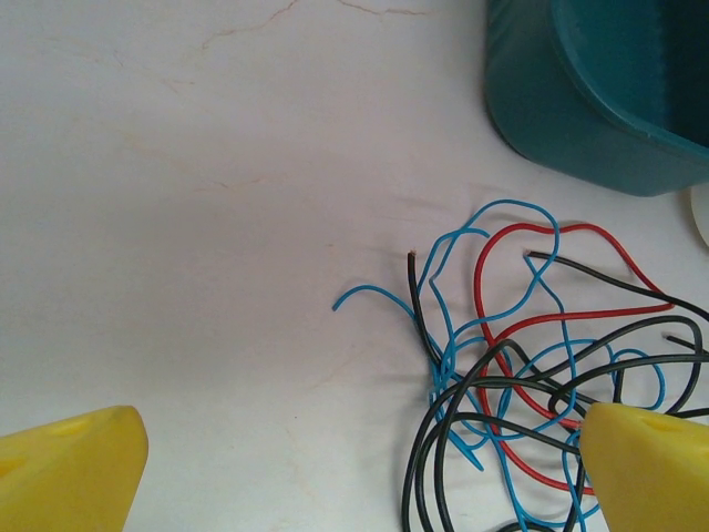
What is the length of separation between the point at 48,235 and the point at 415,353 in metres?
0.152

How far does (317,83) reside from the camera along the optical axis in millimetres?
207

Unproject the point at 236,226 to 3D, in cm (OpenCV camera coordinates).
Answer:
(-4.9, -1.6, 18.0)

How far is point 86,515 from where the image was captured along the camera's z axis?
76 millimetres

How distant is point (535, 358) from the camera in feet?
0.700

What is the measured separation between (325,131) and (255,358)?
107 millimetres

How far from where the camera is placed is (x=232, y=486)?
0.159 meters

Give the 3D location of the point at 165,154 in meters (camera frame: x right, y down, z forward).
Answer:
(-0.077, -0.045, 0.176)

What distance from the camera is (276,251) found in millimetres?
184

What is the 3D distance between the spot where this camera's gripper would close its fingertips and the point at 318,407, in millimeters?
87

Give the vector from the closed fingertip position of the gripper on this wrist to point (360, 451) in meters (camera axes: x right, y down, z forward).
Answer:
(0.001, 0.042, 0.085)

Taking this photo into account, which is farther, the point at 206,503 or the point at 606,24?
the point at 606,24

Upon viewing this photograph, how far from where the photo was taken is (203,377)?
164 millimetres

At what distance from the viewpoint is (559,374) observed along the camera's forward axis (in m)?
0.220

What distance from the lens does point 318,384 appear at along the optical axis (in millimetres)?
178

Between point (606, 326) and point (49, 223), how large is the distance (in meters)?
0.267

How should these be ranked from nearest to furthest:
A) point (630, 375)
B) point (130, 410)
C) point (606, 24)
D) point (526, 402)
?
point (130, 410)
point (526, 402)
point (630, 375)
point (606, 24)

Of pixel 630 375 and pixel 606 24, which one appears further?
pixel 606 24

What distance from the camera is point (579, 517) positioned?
0.639 ft

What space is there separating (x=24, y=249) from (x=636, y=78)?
0.354 meters

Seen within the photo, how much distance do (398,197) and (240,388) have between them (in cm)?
11.1

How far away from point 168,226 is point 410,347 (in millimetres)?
114

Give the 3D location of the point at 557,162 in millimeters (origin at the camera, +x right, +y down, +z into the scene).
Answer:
(108, -55, 232)

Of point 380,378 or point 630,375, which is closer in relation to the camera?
point 380,378

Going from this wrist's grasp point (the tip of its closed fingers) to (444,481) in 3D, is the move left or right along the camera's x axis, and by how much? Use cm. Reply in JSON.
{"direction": "right", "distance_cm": 3.7}

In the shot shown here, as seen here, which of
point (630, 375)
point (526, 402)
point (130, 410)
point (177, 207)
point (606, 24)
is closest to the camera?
point (130, 410)

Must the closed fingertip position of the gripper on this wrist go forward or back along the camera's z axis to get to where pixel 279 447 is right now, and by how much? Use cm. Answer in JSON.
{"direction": "forward", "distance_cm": 7.4}
